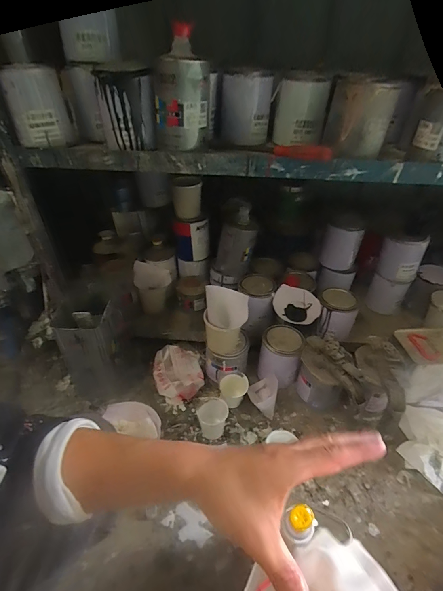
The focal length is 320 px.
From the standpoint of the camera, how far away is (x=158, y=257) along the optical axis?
967 mm

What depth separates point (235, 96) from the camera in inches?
26.16

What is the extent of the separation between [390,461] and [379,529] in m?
0.141

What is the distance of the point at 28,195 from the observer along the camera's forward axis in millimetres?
665

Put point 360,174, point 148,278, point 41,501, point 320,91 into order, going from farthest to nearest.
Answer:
1. point 148,278
2. point 320,91
3. point 360,174
4. point 41,501

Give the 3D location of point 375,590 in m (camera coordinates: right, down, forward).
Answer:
(0.103, 0.198, 0.213)

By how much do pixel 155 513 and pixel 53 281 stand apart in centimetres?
55.7

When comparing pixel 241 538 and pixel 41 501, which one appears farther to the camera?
pixel 41 501

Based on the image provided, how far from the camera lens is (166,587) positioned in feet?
1.757

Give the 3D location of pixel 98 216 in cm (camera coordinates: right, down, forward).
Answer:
(-41.1, -26.5, 106.6)

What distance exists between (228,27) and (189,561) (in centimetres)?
104.5

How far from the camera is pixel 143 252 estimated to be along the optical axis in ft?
3.104

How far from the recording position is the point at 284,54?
3.295 feet

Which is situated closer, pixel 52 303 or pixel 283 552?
pixel 283 552

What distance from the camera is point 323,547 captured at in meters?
0.240

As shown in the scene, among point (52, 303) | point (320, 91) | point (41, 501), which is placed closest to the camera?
point (41, 501)

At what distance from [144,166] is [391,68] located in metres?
0.984

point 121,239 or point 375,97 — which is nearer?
point 375,97

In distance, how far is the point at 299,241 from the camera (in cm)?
116.5

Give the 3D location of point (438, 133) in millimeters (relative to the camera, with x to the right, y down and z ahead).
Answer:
(375, -280, 549)

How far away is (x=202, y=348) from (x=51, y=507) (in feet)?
2.123

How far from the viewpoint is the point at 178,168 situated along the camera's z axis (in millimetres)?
617

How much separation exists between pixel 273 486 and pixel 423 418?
26.67 inches
